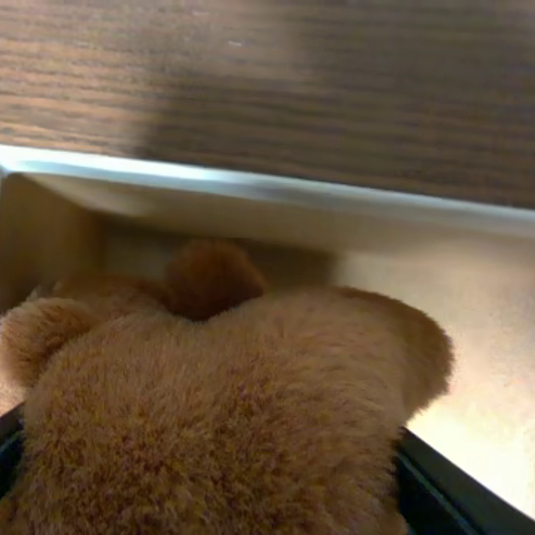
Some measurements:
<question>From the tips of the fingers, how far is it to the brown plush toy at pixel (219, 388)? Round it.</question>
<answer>Something like 3 cm.</answer>
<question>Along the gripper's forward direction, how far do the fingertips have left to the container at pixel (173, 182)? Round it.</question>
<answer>3 cm ahead.</answer>
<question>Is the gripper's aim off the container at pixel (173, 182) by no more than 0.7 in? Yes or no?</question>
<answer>No</answer>
